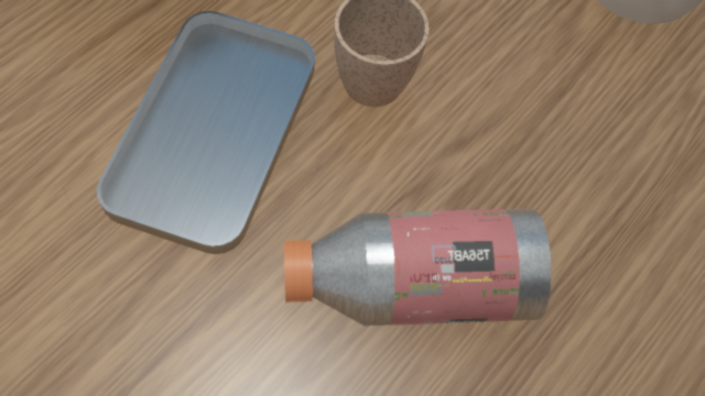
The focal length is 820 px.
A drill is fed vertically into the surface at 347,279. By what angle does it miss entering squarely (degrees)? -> 44 degrees
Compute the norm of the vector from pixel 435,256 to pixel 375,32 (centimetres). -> 15.9 centimetres
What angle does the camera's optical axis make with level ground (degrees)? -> 64 degrees
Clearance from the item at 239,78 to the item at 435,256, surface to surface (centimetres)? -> 2.9 centimetres
